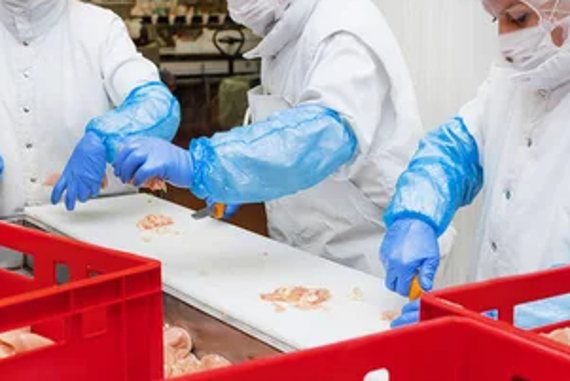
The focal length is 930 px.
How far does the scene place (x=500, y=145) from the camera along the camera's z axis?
247 cm

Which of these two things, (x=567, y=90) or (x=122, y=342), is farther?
(x=567, y=90)

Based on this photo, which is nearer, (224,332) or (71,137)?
(224,332)

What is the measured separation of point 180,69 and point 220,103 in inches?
47.9

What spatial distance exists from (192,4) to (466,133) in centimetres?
1248

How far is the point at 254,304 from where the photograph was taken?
2217 mm

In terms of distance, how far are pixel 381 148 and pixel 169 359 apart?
4.09 feet

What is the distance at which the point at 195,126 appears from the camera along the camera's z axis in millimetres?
11866

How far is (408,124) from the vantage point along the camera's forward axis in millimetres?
3035

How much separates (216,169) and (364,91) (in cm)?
53

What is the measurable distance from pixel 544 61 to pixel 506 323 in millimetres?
1016

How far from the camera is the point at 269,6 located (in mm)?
3017

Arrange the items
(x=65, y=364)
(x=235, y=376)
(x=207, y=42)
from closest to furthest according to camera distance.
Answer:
(x=235, y=376), (x=65, y=364), (x=207, y=42)

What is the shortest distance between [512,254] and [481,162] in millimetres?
332

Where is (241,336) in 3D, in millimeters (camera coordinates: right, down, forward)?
(-101, 339, 2140)

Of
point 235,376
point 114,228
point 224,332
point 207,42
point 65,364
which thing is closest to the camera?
point 235,376

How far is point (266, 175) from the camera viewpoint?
267 centimetres

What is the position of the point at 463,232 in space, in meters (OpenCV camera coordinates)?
(0.76, 0.18, 4.00)

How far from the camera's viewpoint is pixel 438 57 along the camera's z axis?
404 cm

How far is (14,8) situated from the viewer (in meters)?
3.57

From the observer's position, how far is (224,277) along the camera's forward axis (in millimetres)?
2441

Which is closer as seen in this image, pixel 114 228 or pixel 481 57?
pixel 114 228

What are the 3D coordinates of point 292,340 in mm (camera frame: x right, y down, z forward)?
(16, 323, 1993)
